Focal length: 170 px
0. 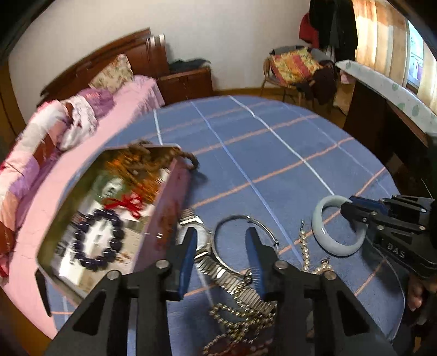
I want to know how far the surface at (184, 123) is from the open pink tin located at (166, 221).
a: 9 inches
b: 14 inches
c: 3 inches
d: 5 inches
a
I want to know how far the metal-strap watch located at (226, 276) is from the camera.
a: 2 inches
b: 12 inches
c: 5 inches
c
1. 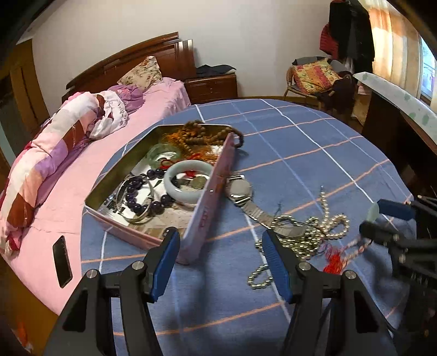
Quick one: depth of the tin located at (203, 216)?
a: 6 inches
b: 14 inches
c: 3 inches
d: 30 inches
a
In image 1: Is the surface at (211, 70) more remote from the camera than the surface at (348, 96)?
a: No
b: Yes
b
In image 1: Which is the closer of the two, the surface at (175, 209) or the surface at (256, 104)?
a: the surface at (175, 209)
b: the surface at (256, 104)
a
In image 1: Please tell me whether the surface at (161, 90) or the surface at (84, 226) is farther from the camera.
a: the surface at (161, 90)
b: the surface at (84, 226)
a
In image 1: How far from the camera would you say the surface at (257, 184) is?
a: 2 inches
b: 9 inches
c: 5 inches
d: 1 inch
b
